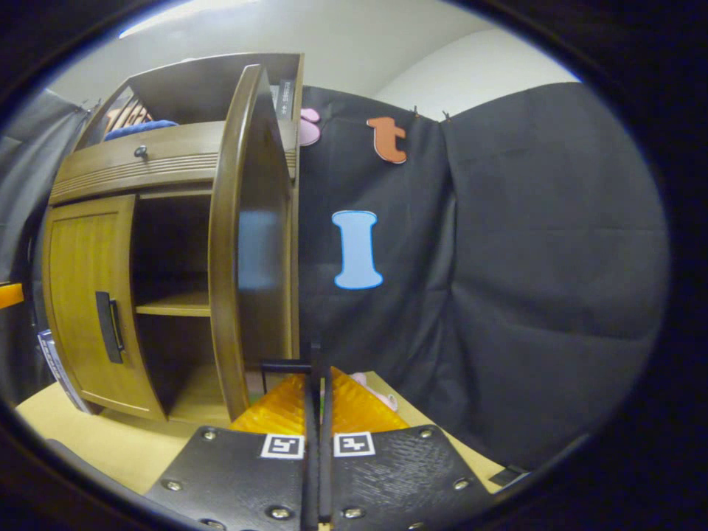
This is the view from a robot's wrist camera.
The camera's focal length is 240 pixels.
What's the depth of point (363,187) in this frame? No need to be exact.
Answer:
Around 83 cm.
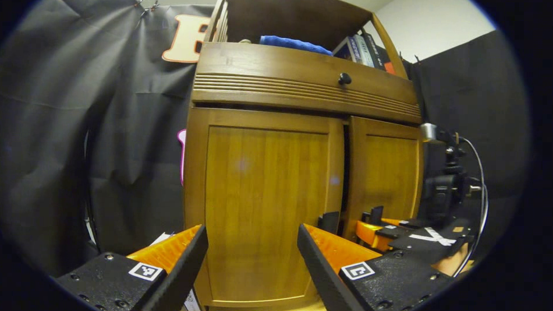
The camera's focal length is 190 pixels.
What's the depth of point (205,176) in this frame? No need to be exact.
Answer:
Around 26 cm.
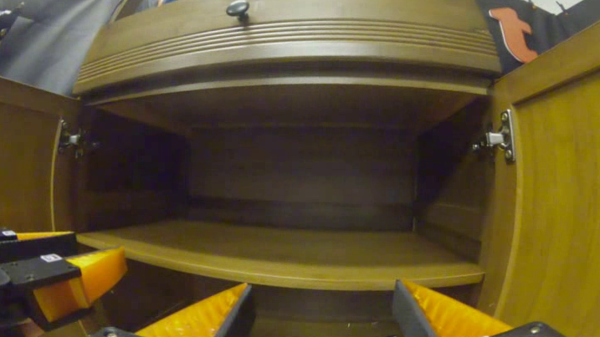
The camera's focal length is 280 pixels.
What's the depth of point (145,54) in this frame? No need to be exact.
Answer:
Around 26 cm.
